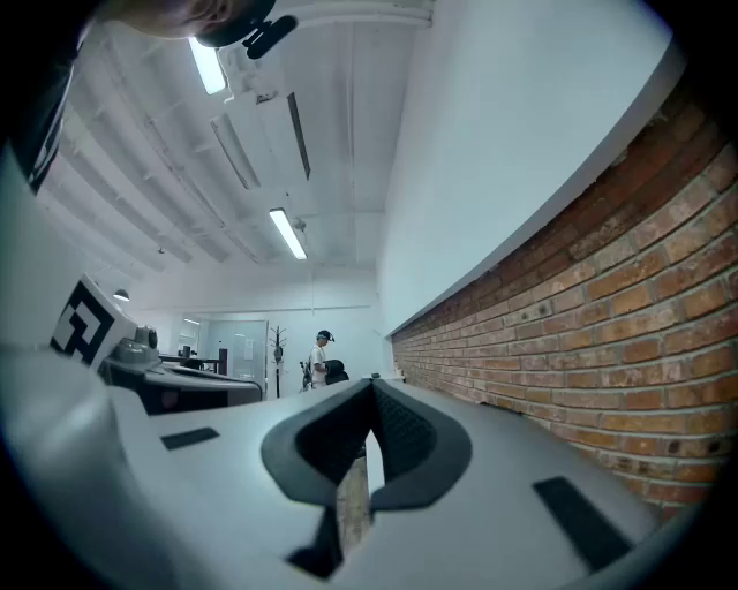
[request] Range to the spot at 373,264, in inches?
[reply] about 165.5 in
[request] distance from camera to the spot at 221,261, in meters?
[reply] about 3.712 m
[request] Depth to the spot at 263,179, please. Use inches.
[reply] about 58.1 in
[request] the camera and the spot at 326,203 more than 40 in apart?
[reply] yes
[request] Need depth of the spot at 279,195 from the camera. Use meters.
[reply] about 2.277 m
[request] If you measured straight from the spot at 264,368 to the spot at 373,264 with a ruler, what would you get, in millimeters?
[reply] about 3407 mm
